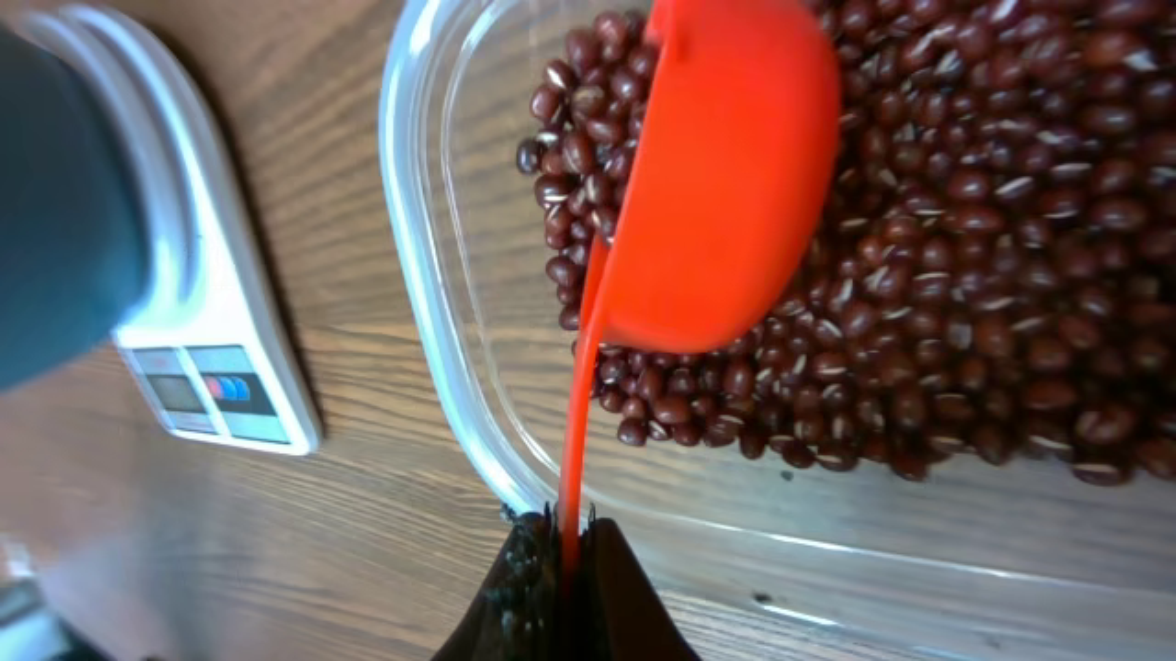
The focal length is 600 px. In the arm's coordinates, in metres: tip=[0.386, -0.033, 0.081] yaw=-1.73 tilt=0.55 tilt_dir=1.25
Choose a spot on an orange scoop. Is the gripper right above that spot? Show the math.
Orange scoop: pixel (737, 149)
Spot straight below the gripper: (687, 429)
Error right in the picture ≈ 0.010 m
Error up in the picture ≈ 0.059 m
Picture right, in the arm's axes = (cos(yaw), sin(yaw)) = (cos(-1.73), sin(-1.73)) = (-0.159, -0.987)
Picture up, in the arm's axes = (-sin(yaw), cos(yaw)) = (0.987, -0.159)
Move = error right * picture right + error up * picture up = 0.010 * (-0.159, -0.987) + 0.059 * (0.987, -0.159) = (0.057, -0.019) m
New position = tip + move = (0.386, -0.033) + (0.057, -0.019) = (0.443, -0.052) m
Distance to move = sqrt(0.057^2 + (-0.019)^2) = 0.060 m
Lined up (within 0.02 m)? 0.060 >= 0.02, so no
